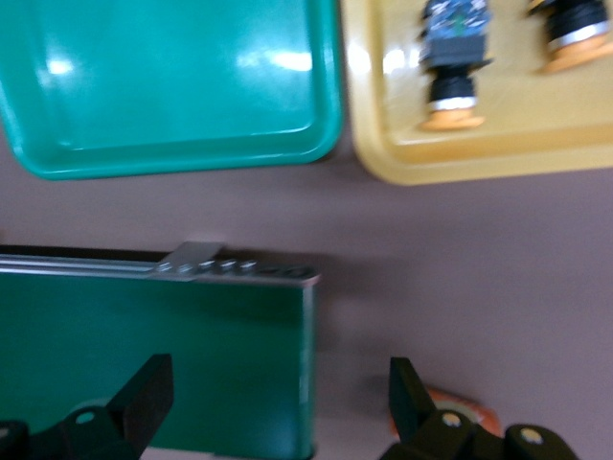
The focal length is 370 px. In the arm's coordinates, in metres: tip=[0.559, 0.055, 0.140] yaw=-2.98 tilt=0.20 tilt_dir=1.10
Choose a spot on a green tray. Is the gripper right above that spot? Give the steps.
Green tray: at (120, 86)
Where the gripper would land: (305, 289)
Error right in the picture ≈ -0.148 m
Error up in the picture ≈ 0.132 m
Picture right, in the arm's axes = (cos(yaw), sin(yaw)) = (cos(-2.98), sin(-2.98)) = (-0.987, -0.161)
Picture up, in the arm's axes = (-sin(yaw), cos(yaw)) = (0.161, -0.987)
Move = error right × picture right + error up × picture up = -0.148 × (-0.987, -0.161) + 0.132 × (0.161, -0.987) = (0.167, -0.106) m
Target = tip + move = (0.559, 0.055) + (0.167, -0.106) = (0.726, -0.051) m
Distance to move = √(0.167² + (-0.106)²) = 0.198 m
Lined up (within 0.02 m)? 0.198 ≥ 0.02, so no
